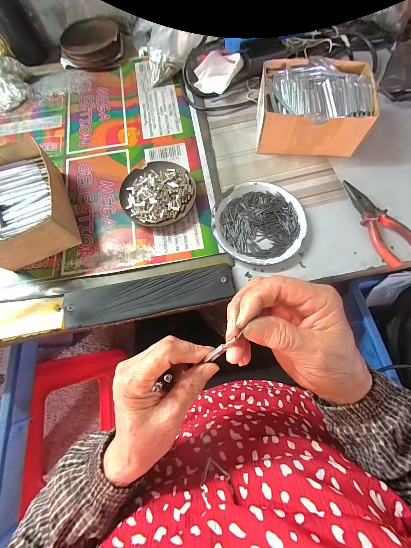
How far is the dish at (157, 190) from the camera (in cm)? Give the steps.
Endpoints: (119, 194), (196, 194)
Real size: about 11.9 cm
Apparent size = 196 - 119 = 77 px
Focal length: about 230 px
Depth = focal length * real size / apparent size = 230 * 11.9 / 77 = 35.5 cm
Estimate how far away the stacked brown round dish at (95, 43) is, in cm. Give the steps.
Endpoints: (60, 43), (123, 43)
Real size: about 12.8 cm
Apparent size = 123 - 60 = 63 px
Depth = focal length * real size / apparent size = 230 * 12.8 / 63 = 46.7 cm
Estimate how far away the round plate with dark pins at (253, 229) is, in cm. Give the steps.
Endpoints: (211, 224), (307, 224)
Real size: about 14.3 cm
Apparent size = 307 - 211 = 96 px
Depth = focal length * real size / apparent size = 230 * 14.3 / 96 = 34.3 cm
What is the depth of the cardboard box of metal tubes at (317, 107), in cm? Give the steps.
Endpoints: (257, 107), (378, 107)
Real size: about 19.7 cm
Apparent size = 378 - 257 = 121 px
Depth = focal length * real size / apparent size = 230 * 19.7 / 121 = 37.4 cm
